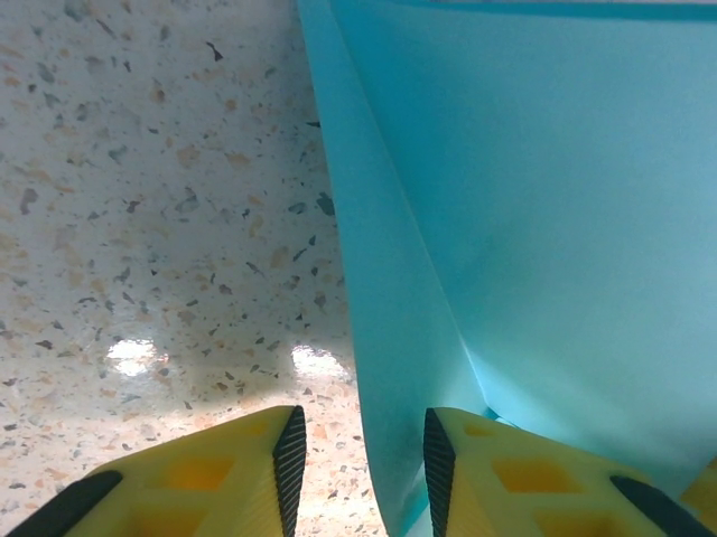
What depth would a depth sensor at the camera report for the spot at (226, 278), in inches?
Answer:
3.6
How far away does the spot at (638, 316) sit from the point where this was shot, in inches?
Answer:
4.9
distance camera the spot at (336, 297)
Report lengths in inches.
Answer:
3.9
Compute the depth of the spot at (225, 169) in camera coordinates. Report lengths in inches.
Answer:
3.3
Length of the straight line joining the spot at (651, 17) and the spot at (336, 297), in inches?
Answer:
3.6
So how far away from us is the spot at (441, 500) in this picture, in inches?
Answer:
3.1
